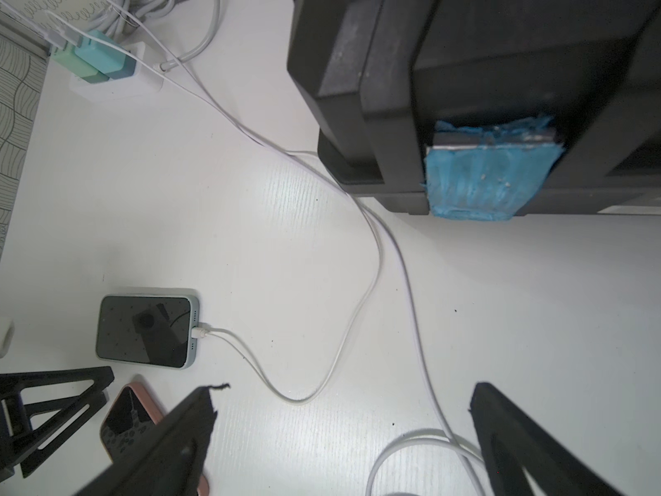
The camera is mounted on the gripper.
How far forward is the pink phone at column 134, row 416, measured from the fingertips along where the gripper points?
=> 13.4 centimetres
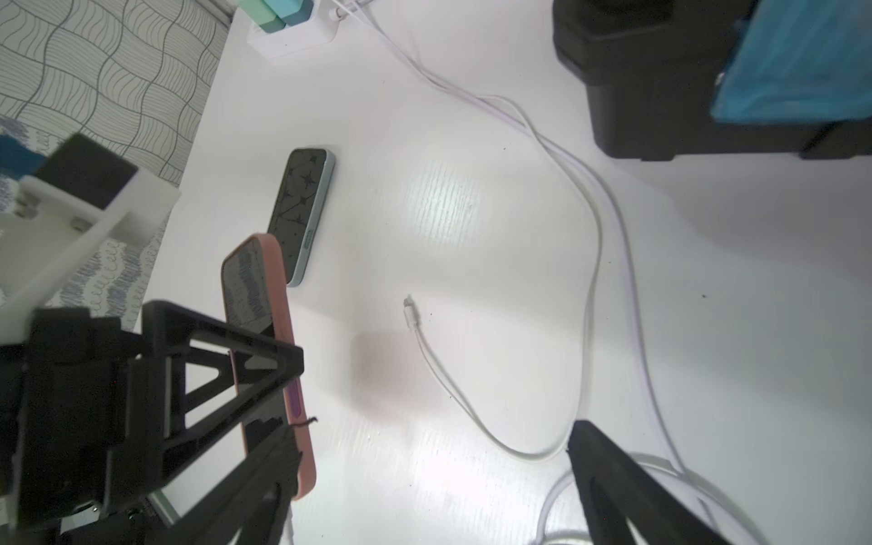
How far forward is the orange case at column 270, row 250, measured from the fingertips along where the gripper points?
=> 11.5 centimetres
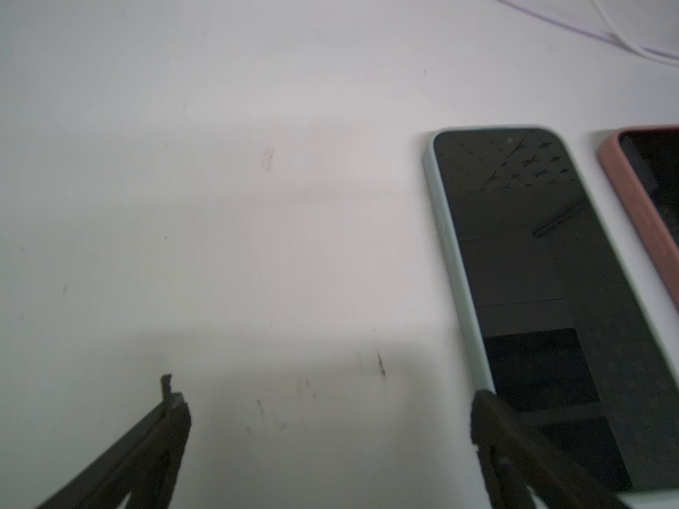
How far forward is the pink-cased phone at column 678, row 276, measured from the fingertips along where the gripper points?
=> 4.7 centimetres
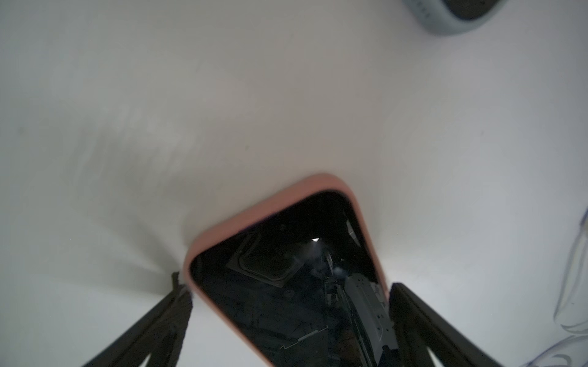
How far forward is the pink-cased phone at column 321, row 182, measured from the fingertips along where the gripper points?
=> 1.0 centimetres
